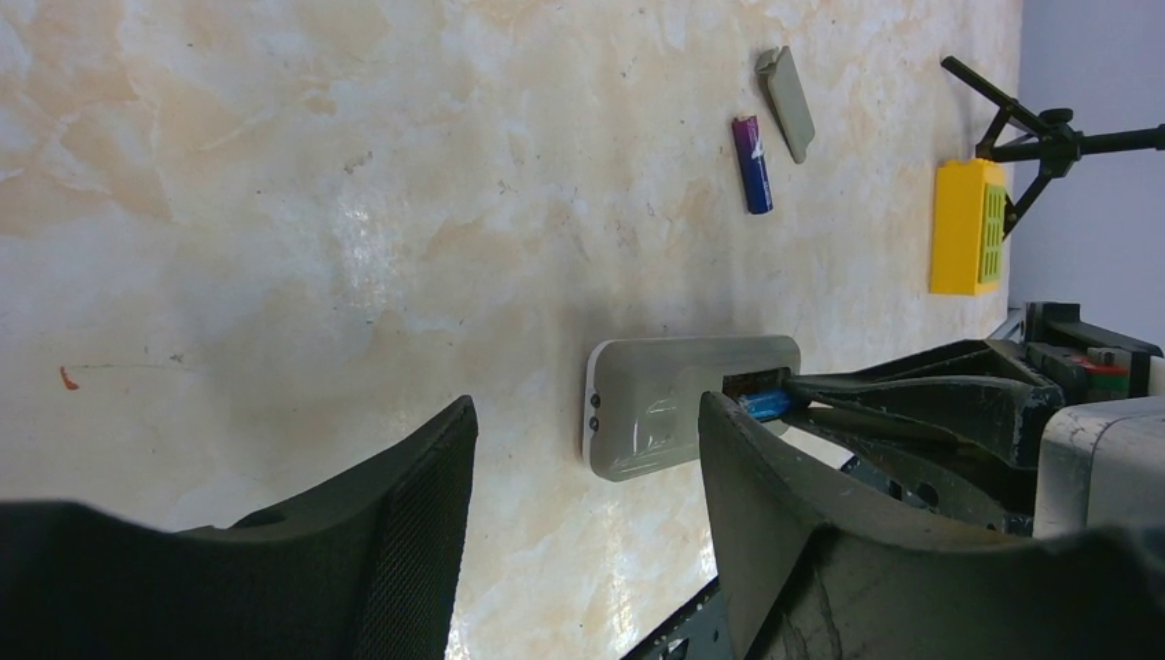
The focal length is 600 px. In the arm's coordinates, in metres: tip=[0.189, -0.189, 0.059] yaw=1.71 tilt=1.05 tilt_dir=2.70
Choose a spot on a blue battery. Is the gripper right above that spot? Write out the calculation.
Blue battery: pixel (746, 131)
Going straight down, the gripper lands at: (485, 386)
Error right in the picture ~ 0.127 m
Error up in the picture ~ 0.099 m
Picture right, in the arm's axes = (cos(yaw), sin(yaw)) = (cos(1.71), sin(1.71)) = (-0.139, 0.990)
Picture up, in the arm's axes = (-sin(yaw), cos(yaw)) = (-0.990, -0.139)
Move = error right * picture right + error up * picture up = 0.127 * (-0.139, 0.990) + 0.099 * (-0.990, -0.139) = (-0.116, 0.112) m
New position = tip + move = (0.189, -0.189) + (-0.116, 0.112) = (0.073, -0.077) m
Length of the move = sqrt((-0.116)**2 + 0.112**2) = 0.161 m
Lined up (within 0.02 m)? 0.161 >= 0.02, so no
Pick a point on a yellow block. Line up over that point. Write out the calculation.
Yellow block: pixel (973, 182)
Going straight down, the gripper lands at: (485, 386)
Error right in the picture ~ 0.407 m
Error up in the picture ~ 0.113 m
Picture right, in the arm's axes = (cos(yaw), sin(yaw)) = (cos(1.71), sin(1.71)) = (-0.139, 0.990)
Picture up, in the arm's axes = (-sin(yaw), cos(yaw)) = (-0.990, -0.139)
Move = error right * picture right + error up * picture up = 0.407 * (-0.139, 0.990) + 0.113 * (-0.990, -0.139) = (-0.168, 0.387) m
New position = tip + move = (0.189, -0.189) + (-0.168, 0.387) = (0.021, 0.198) m
Length of the move = sqrt((-0.168)**2 + 0.387**2) = 0.422 m
Lined up before moving (within 0.02 m)? 0.422 >= 0.02, so no
